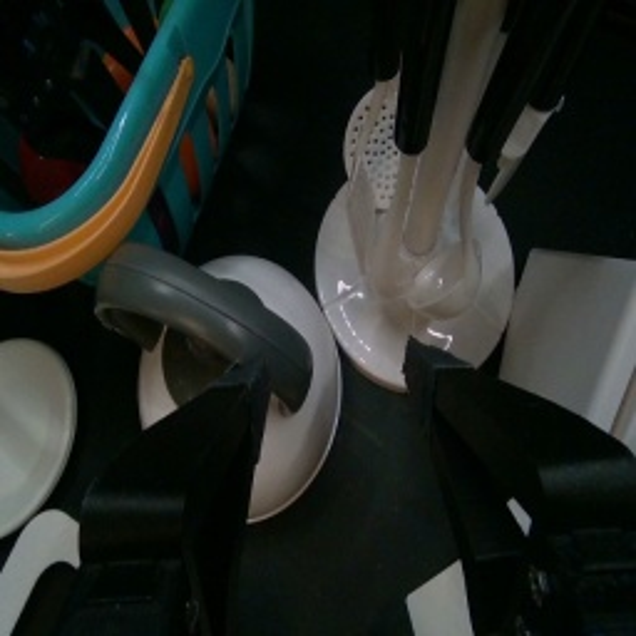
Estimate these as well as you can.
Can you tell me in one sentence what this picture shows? A black two-fingered gripper reaches over a dark surface holding a teal basket with an orange handle, a white round object with a grey handle, a white stand of black-handled kitchen utensils, and a few other white items.
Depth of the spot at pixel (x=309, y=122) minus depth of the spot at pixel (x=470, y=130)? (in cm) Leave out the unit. 17
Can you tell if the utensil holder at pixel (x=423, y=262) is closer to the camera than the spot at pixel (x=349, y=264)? yes
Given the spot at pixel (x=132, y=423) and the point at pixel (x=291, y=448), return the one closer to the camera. point at pixel (x=291, y=448)
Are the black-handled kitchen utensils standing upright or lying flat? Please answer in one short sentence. They are upright on a white stand.
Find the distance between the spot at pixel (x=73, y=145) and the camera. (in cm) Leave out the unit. 28
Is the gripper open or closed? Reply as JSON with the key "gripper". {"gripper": "open"}
